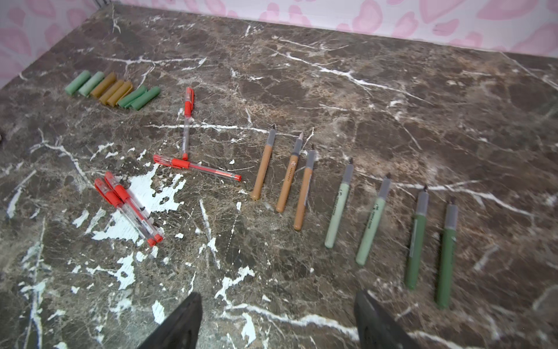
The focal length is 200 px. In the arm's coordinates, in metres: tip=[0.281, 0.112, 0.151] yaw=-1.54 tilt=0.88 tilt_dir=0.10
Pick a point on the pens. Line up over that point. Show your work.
Pens: pixel (285, 184)
Spot straight below the gripper: (292, 276)
Error right in the picture: about -0.008 m
Error up in the picture: about 0.107 m
Picture right, in the arm's axes = (cos(yaw), sin(yaw)) = (cos(-1.54), sin(-1.54)) = (0.031, -1.000)
Picture up, in the arm's axes = (-sin(yaw), cos(yaw)) = (1.000, 0.031)
Move = error right * picture right + error up * picture up = -0.008 * (0.031, -1.000) + 0.107 * (1.000, 0.031) = (0.107, 0.011) m
New position = tip + move = (0.281, 0.112) + (0.107, 0.011) = (0.388, 0.123) m
Distance to move = sqrt(0.107^2 + 0.011^2) = 0.108 m
Lined up already (within 0.02 m)? 0.108 >= 0.02, so no
